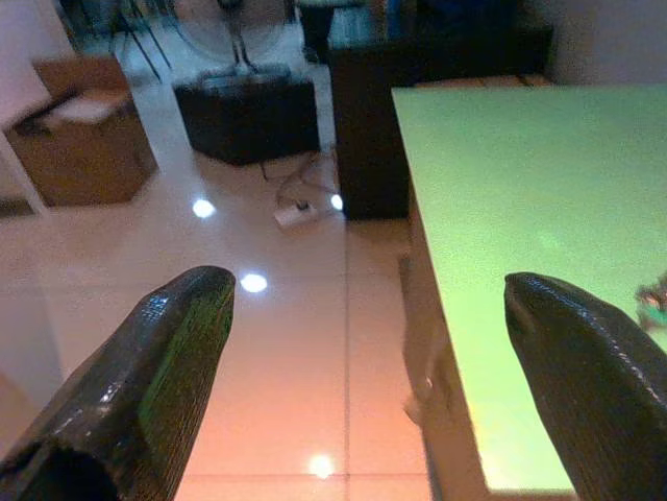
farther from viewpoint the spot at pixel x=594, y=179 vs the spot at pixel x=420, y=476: the spot at pixel x=420, y=476
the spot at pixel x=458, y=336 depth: 304 millimetres
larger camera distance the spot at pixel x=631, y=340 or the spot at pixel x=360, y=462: the spot at pixel x=360, y=462
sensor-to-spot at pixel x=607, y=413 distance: 67 millimetres
